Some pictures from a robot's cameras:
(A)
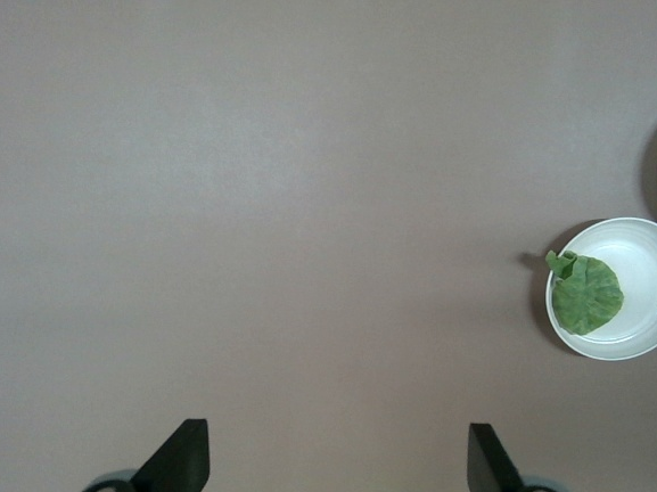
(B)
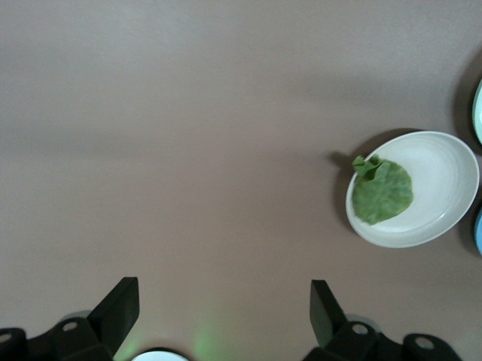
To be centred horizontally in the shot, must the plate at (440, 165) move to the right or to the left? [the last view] Left
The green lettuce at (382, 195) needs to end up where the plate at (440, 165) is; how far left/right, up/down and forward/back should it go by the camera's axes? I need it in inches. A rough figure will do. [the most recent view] 3 inches to the right, 2 inches up, 1 inch back
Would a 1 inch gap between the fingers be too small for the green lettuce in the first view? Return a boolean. True
